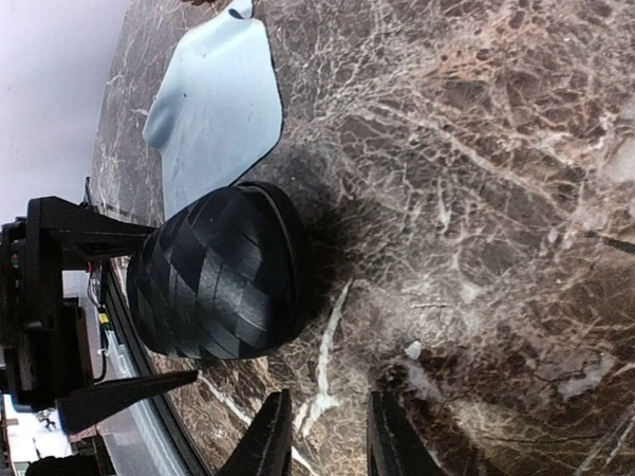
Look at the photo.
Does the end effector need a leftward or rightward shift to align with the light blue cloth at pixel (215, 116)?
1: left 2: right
1
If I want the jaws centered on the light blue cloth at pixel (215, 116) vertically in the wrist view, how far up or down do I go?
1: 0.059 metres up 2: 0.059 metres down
1
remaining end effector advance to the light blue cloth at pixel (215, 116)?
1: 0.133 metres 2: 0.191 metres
1
